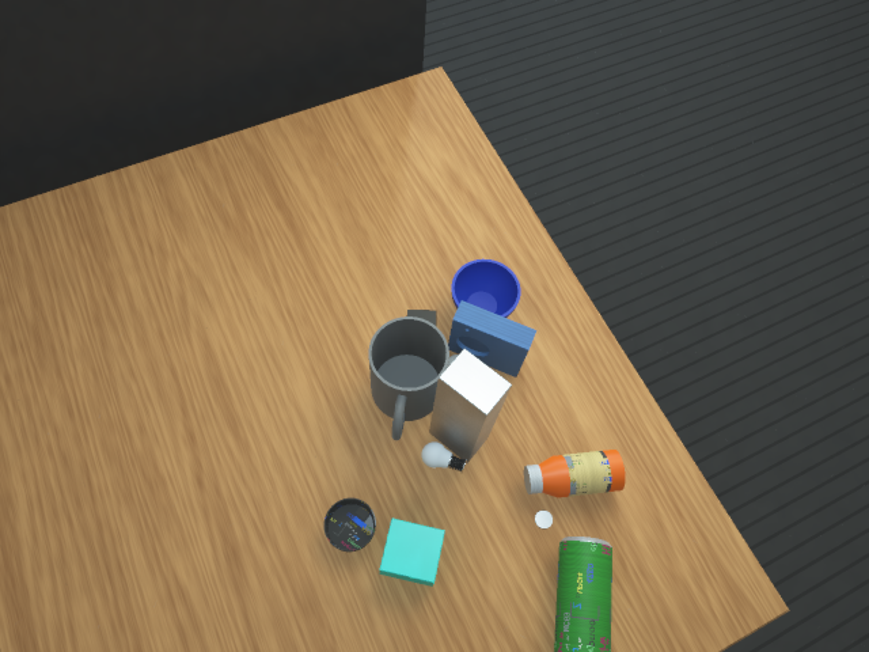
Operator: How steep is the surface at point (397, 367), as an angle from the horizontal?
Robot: ~0 deg
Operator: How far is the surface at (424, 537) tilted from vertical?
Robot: ~90 deg
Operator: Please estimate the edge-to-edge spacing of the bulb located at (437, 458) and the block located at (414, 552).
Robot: ~0.07 m
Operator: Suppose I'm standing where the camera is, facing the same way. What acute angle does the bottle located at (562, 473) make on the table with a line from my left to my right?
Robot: ~7 deg
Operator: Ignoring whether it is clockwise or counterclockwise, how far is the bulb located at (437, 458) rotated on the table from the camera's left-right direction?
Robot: ~20 deg
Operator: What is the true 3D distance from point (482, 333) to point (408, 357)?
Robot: ~0.11 m
